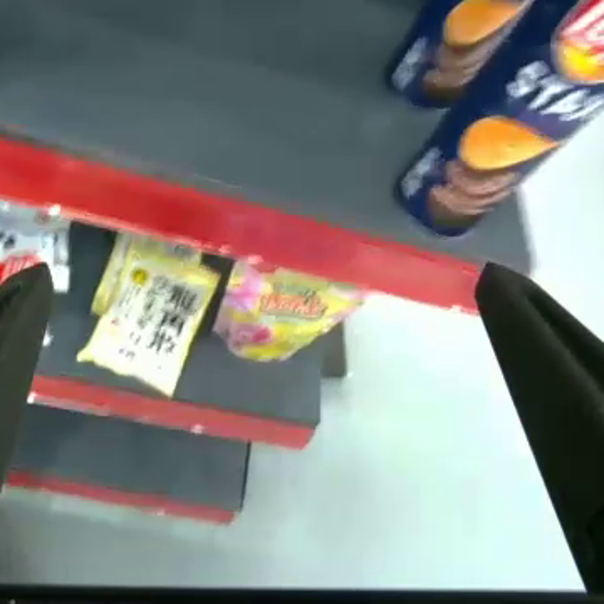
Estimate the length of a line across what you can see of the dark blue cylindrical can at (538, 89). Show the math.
Physical span ≈ 6.1 cm
Endpoints: (501, 49), (577, 130)
Span in the image = √((577 − 501)² + (130 − 49)²) = 111 px
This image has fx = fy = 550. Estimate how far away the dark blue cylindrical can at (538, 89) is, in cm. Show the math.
Distance = focal length × physical span ÷ span in the image = 550 × 6.1 ÷ 111 = 30.2 cm
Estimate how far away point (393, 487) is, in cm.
129.0
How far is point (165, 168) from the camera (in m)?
0.361
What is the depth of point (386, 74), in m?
0.468
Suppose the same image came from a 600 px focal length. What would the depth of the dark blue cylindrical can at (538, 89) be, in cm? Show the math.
Distance = focal length × physical span ÷ span in the image = 600 × 6.1 ÷ 111 = 33.0 cm
